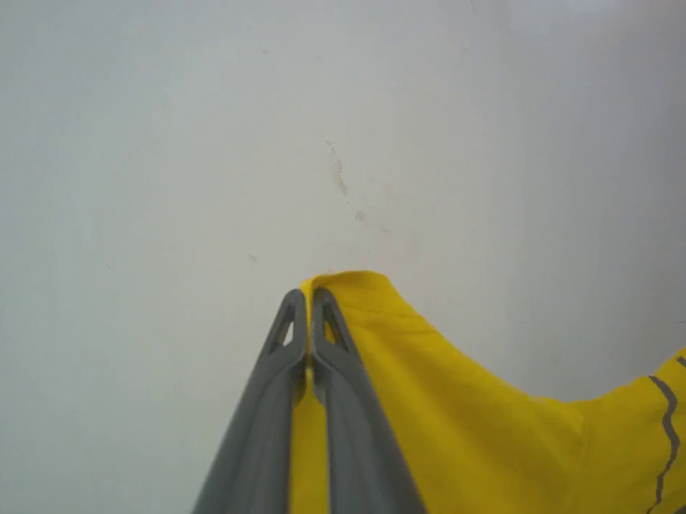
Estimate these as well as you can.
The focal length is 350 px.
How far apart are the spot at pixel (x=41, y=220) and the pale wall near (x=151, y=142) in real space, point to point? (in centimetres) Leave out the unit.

17.5

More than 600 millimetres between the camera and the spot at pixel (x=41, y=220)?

Nope.

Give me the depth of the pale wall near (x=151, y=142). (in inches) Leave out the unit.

18.4

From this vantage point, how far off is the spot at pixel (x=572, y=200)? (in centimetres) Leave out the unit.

67.0

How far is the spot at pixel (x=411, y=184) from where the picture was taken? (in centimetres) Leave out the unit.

57.9

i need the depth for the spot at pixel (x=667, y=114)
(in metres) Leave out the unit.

0.739

